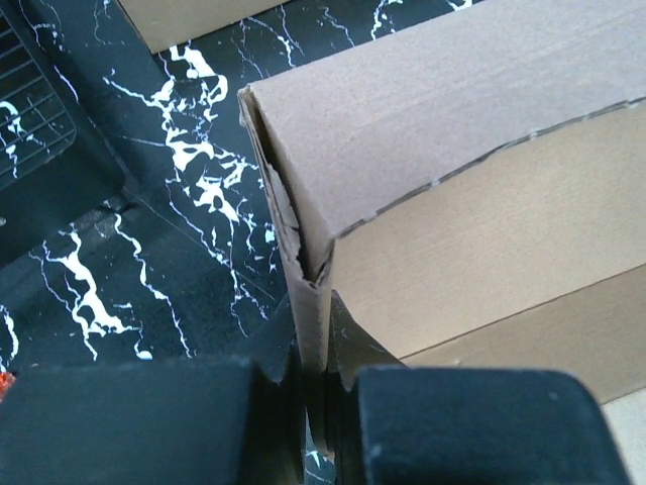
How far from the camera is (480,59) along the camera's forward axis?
0.088m

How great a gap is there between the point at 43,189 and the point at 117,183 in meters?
0.040

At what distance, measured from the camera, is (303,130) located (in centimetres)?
8.1

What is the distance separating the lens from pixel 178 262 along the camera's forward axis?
24.8 centimetres

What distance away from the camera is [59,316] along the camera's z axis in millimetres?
243

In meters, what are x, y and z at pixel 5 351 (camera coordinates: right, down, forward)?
(-0.196, 0.064, 0.239)

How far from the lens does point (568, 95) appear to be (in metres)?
0.077

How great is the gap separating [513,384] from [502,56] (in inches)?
3.26

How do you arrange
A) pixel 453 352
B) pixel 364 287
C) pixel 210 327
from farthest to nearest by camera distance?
pixel 210 327
pixel 453 352
pixel 364 287

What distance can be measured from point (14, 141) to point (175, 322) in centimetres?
17.3

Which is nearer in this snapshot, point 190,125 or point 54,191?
point 54,191

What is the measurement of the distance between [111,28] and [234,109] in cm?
11.8

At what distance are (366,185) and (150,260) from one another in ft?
0.709

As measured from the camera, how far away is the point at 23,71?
0.281 m

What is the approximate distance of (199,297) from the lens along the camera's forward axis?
243 mm

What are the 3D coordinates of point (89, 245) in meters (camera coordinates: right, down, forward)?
(-0.152, -0.001, 0.252)

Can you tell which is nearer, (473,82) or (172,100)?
(473,82)

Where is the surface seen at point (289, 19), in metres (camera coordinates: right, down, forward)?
(-0.026, -0.165, 0.285)

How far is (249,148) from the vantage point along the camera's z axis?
0.865ft

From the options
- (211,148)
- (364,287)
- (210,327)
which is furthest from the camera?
(211,148)

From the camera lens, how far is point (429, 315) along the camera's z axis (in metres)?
0.181

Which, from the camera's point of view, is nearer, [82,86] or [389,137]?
[389,137]

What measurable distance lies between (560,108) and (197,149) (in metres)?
0.234
